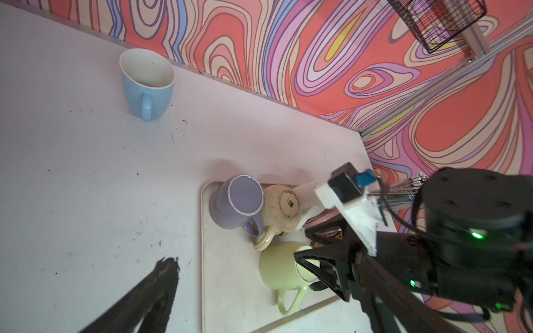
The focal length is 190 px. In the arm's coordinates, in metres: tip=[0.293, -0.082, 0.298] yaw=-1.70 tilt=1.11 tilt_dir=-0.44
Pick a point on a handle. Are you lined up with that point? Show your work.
Handle: at (147, 96)
Going straight down, the gripper lands at: (173, 282)
Gap right in the picture ≈ -0.115 m
Gap up in the picture ≈ 0.246 m
Picture right, in the arm's axes = (cos(yaw), sin(yaw)) = (cos(-1.70), sin(-1.70)) = (-0.129, -0.992)
Picture up, in the arm's axes = (-sin(yaw), cos(yaw)) = (0.992, -0.129)
Move = gap right × picture right + gap up × picture up = -0.115 × (-0.129, -0.992) + 0.246 × (0.992, -0.129) = (0.259, 0.082) m
Goal = tip + move = (0.293, -0.082) + (0.259, 0.082) = (0.552, 0.000) m
Distance to move = √(0.259² + 0.082²) = 0.272 m
Lined up (within 0.02 m)? 0.272 ≥ 0.02, so no
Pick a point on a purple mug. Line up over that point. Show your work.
Purple mug: at (236, 202)
Going straight down, the gripper lands at: (173, 282)
Gap right in the picture ≈ 0.060 m
Gap up in the picture ≈ 0.109 m
Picture right, in the arm's axes = (cos(yaw), sin(yaw)) = (cos(-1.70), sin(-1.70)) = (-0.129, -0.992)
Picture up, in the arm's axes = (-sin(yaw), cos(yaw)) = (0.992, -0.129)
Move = gap right × picture right + gap up × picture up = 0.060 × (-0.129, -0.992) + 0.109 × (0.992, -0.129) = (0.100, -0.074) m
Goal = tip + move = (0.293, -0.082) + (0.100, -0.074) = (0.393, -0.156) m
Distance to move = √(0.100² + (-0.074)²) = 0.124 m
Already lined up (within 0.02 m)? 0.124 ≥ 0.02, so no
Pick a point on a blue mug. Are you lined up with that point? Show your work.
Blue mug: at (147, 70)
Going straight down, the gripper lands at: (173, 282)
Gap right in the picture ≈ -0.136 m
Gap up in the picture ≈ 0.319 m
Picture right, in the arm's axes = (cos(yaw), sin(yaw)) = (cos(-1.70), sin(-1.70)) = (-0.129, -0.992)
Picture up, in the arm's axes = (-sin(yaw), cos(yaw)) = (0.992, -0.129)
Move = gap right × picture right + gap up × picture up = -0.136 × (-0.129, -0.992) + 0.319 × (0.992, -0.129) = (0.334, 0.094) m
Goal = tip + move = (0.293, -0.082) + (0.334, 0.094) = (0.627, 0.012) m
Distance to move = √(0.334² + 0.094²) = 0.347 m
Lined up (within 0.02 m)? 0.347 ≥ 0.02, so no
